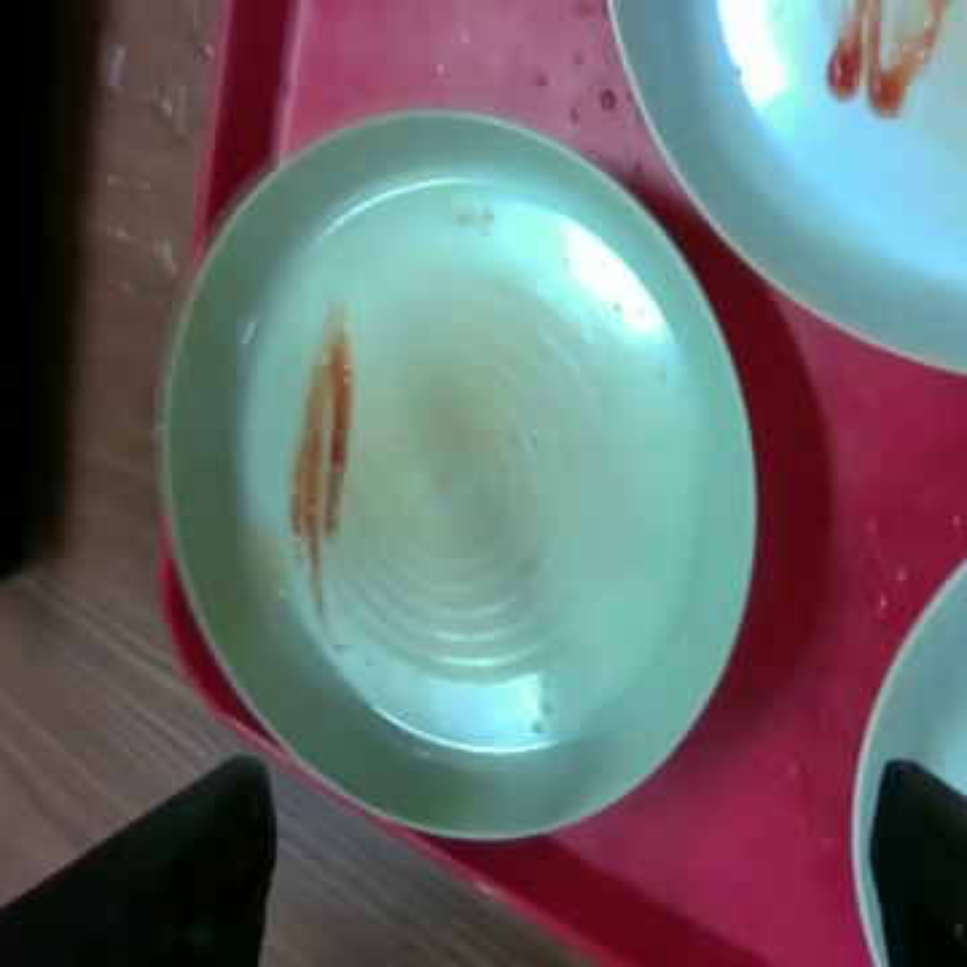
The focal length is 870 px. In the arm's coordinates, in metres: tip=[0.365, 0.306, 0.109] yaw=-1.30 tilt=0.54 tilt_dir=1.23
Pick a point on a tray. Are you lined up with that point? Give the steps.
Tray: pixel (796, 541)
Where the gripper would land: (801, 576)
Offset right in the image ≈ -0.002 m
Offset up in the image ≈ 0.008 m
Image right, in the arm's axes = (cos(yaw), sin(yaw)) = (cos(-1.30), sin(-1.30)) = (0.267, -0.964)
Image up, in the arm's axes = (-sin(yaw), cos(yaw)) = (0.964, 0.267)
Move = offset right × image right + offset up × image up = -0.002 × (0.267, -0.964) + 0.008 × (0.964, 0.267) = (0.007, 0.004) m
New position = tip + move = (0.365, 0.306) + (0.007, 0.004) = (0.372, 0.310) m
Length of the move = √(0.007² + 0.004²) = 0.008 m
Lined up (within 0.02 m)? 0.008 < 0.02, so yes
